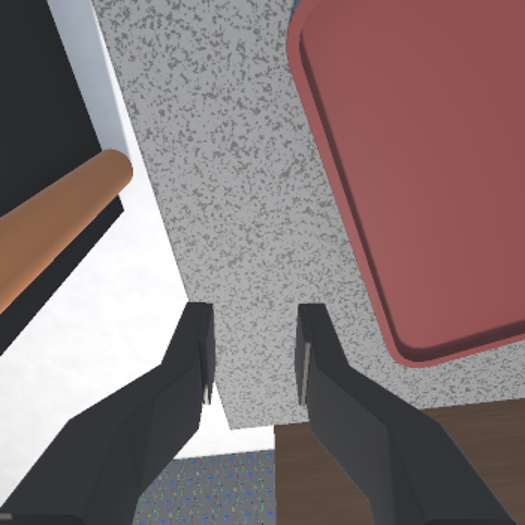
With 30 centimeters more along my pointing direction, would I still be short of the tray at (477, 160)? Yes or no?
No
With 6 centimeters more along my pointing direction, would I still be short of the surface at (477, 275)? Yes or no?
Yes
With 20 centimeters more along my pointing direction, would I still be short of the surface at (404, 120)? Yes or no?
No
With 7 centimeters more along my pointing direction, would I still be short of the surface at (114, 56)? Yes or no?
Yes
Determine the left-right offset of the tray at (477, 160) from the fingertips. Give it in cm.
12.1 centimeters to the right.
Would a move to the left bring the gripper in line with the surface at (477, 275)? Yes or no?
No
